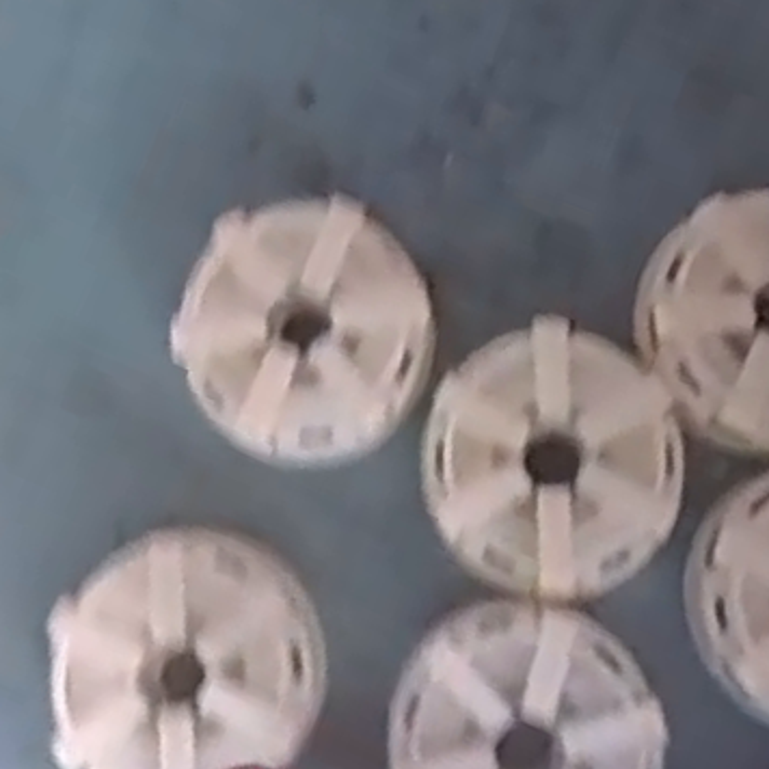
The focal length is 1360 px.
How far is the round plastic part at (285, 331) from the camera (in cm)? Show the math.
Edges: (301, 199), (301, 467)
Real span: about 7.2 cm
Span in pixels = 467 - 199 = 268 px
Depth = focal length * real span / span in pixels = 1360 * 7.2 / 268 = 36.5 cm
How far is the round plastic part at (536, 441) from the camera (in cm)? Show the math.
Edges: (554, 316), (554, 602)
Real span: about 7.4 cm
Span in pixels = 602 - 316 = 286 px
Depth = focal length * real span / span in pixels = 1360 * 7.4 / 286 = 35.2 cm
